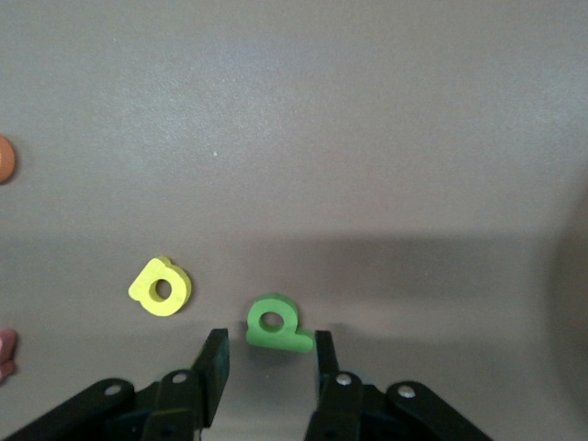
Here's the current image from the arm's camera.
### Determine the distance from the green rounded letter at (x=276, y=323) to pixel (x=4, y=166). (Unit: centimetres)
about 15.1 centimetres

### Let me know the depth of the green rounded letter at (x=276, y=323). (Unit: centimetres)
about 17.6 centimetres

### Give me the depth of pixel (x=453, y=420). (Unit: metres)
about 0.096 metres

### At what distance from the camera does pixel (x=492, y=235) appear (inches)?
about 6.6 inches

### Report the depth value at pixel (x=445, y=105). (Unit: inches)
about 6.4 inches

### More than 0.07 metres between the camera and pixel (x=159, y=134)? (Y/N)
Y

